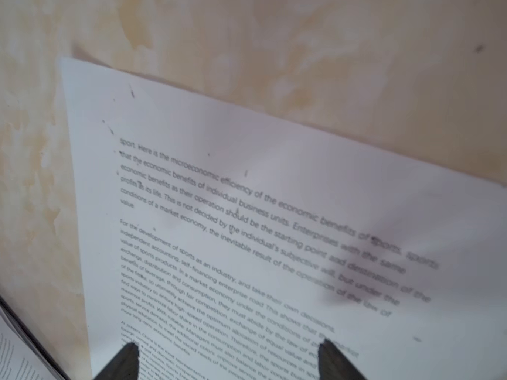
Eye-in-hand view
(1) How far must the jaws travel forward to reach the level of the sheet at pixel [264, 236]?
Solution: 3.4 centimetres.
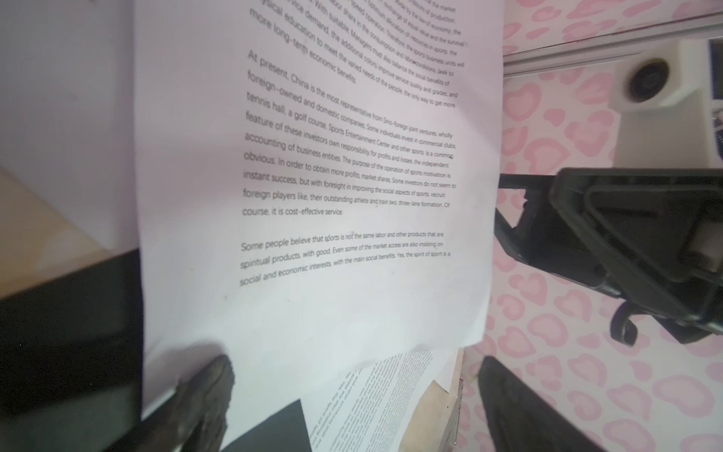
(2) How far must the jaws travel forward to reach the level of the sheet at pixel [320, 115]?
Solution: 5.7 centimetres.
